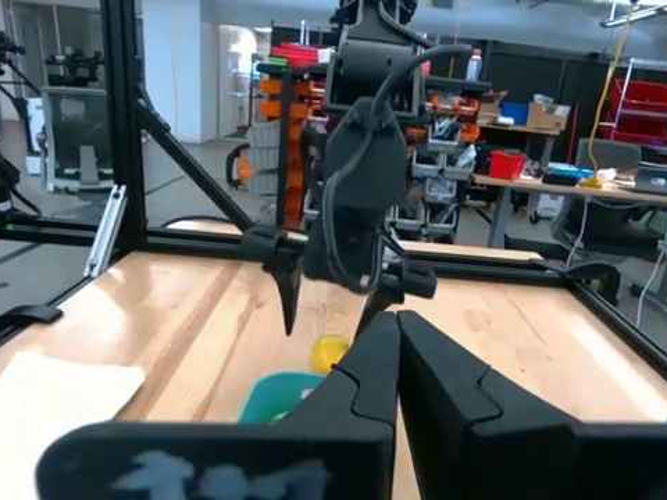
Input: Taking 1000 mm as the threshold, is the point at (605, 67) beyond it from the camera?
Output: yes
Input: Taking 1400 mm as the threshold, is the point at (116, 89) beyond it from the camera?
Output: no
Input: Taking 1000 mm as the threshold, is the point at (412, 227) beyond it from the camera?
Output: yes
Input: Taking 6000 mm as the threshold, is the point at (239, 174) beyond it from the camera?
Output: no
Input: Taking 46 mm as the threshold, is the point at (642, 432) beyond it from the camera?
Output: no
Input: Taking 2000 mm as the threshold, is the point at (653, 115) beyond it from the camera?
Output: yes
